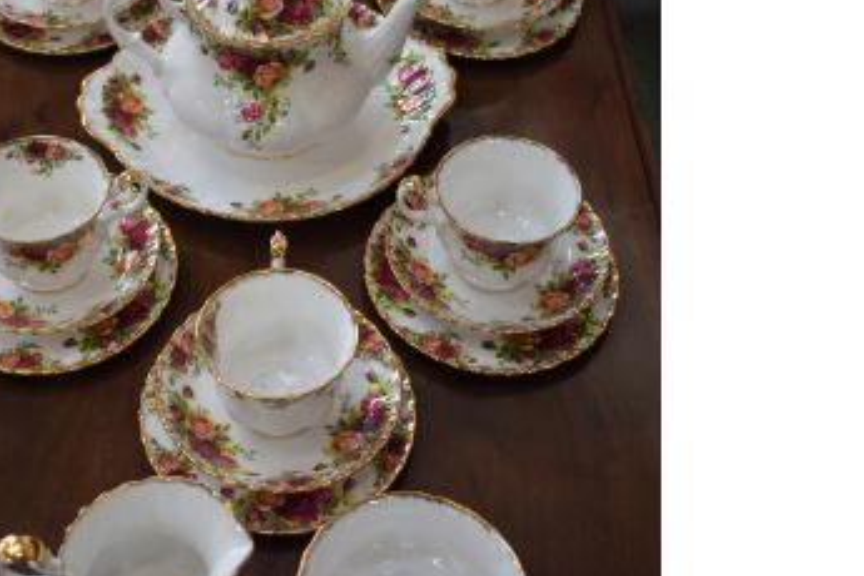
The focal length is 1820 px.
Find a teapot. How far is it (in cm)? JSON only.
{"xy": [264, 43], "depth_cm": 116.9}
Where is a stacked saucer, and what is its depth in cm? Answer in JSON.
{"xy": [279, 401], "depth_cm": 104.7}
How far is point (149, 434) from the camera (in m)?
1.094
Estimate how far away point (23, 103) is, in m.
1.301
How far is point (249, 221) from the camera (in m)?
1.209
